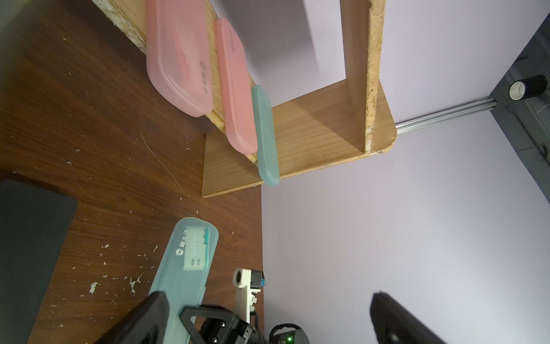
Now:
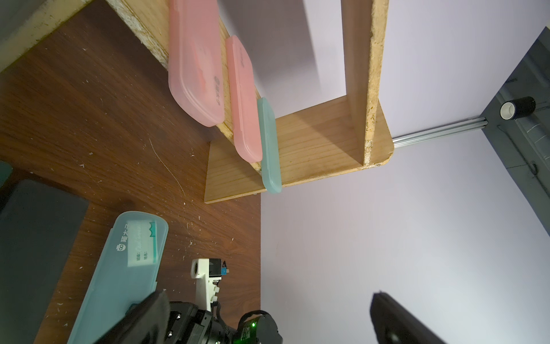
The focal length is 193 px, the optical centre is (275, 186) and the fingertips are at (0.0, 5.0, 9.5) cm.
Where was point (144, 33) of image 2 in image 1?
[116, 14]
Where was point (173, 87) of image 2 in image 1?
[152, 73]
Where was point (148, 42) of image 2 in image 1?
[122, 24]
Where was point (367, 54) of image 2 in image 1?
[366, 28]
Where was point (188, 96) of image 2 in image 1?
[169, 84]
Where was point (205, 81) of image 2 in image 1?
[188, 67]
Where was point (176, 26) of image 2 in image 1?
[152, 5]
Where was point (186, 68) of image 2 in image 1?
[165, 52]
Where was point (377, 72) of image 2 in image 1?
[377, 49]
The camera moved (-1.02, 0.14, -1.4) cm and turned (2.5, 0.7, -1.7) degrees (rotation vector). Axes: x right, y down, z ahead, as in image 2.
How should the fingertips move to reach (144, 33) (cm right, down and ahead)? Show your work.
Match in image 1: (116, 14)
Lens distortion: small
Corrected for the turn = (116, 14) rotated by (-2.5, -0.7, 1.7) degrees = (123, 23)
Shift in x = 123 - 144 = -21 px
Pixels from centre = 123 - 275 = -152 px
Depth = (focal length * move right - pixels from centre * move ahead) / shift = (193 * (-1.02) - (-152) * (-1.4)) / (-21) = (-196.86 - 212.8) / (-21) = -409.66 / (-21) = 19.5 cm
Right of the camera ≈ -13.2 cm
Down from the camera ≈ -14.5 cm
Offset = (right, down, depth) - fingertips = (-13.2, -14.5, 19.5) - (0.0, 5.0, 9.5) = (-13.2, -19.5, 10.0) cm
If I closed now, would that point be between the fingertips? no
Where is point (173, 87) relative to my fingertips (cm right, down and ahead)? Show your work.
Match in image 1: (152, 73)
Lens distortion: small
Corrected for the turn = (152, 73) rotated by (-2.5, -0.7, 1.7) degrees = (155, 80)
Shift in x = 155 - 173 = -18 px
Pixels from centre = 155 - 275 = -120 px
Depth = (focal length * move right - pixels from centre * move ahead) / shift = (193 * (-1.02) - (-120) * (-1.4)) / (-18) = (-196.86 - 168) / (-18) = -364.86 / (-18) = 20.3 cm
Right of the camera ≈ -10.7 cm
Down from the camera ≈ -9.8 cm
Offset = (right, down, depth) - fingertips = (-10.7, -9.8, 20.3) - (0.0, 5.0, 9.5) = (-10.7, -14.8, 10.8) cm
If I closed now, would that point be between the fingertips? no
